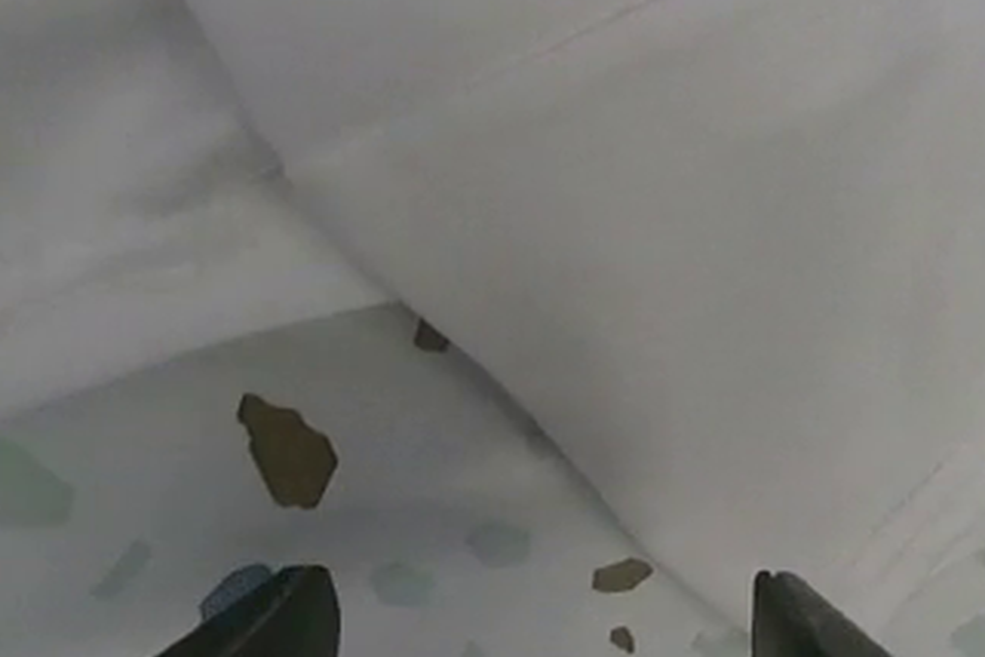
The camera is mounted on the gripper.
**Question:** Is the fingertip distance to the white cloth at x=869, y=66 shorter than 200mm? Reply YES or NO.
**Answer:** YES

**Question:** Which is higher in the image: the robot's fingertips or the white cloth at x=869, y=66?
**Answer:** the white cloth at x=869, y=66

